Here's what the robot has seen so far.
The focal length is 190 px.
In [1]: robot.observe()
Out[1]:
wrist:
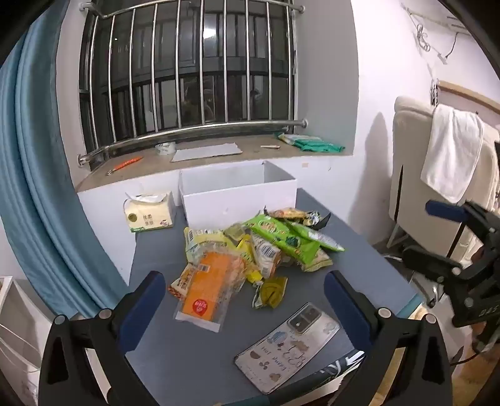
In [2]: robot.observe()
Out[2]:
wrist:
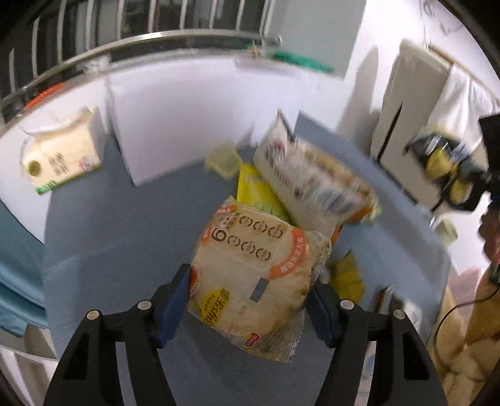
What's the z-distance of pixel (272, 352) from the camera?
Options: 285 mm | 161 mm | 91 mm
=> 91 mm
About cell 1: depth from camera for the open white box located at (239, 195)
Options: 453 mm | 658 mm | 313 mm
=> 453 mm
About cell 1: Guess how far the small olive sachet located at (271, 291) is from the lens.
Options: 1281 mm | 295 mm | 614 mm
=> 295 mm
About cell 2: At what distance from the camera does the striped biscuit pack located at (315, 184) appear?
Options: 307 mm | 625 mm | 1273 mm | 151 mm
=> 151 mm
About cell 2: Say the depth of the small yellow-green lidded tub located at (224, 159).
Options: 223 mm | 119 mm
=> 223 mm
